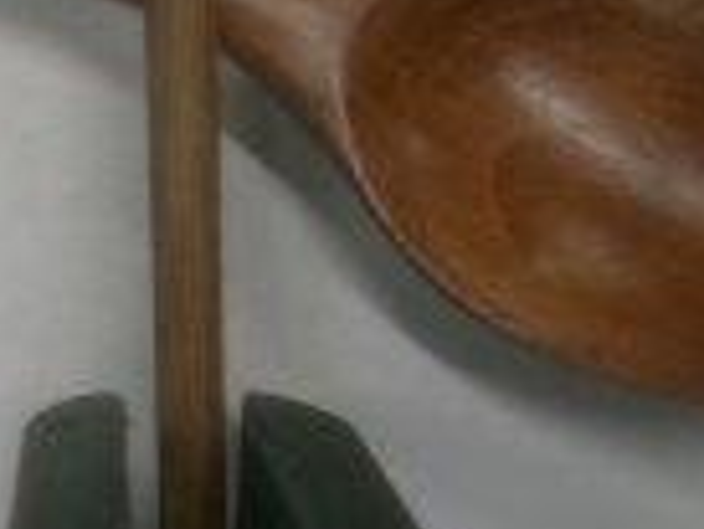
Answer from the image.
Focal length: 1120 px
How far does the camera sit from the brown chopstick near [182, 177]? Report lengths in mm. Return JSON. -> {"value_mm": 84}
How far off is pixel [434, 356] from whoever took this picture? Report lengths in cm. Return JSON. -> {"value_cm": 11.6}
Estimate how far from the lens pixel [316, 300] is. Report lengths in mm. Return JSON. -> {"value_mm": 116}
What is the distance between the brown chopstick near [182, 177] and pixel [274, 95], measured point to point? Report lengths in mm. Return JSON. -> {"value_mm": 29}
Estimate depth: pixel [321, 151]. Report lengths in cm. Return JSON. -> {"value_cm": 10.8}
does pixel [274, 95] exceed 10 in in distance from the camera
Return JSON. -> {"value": false}
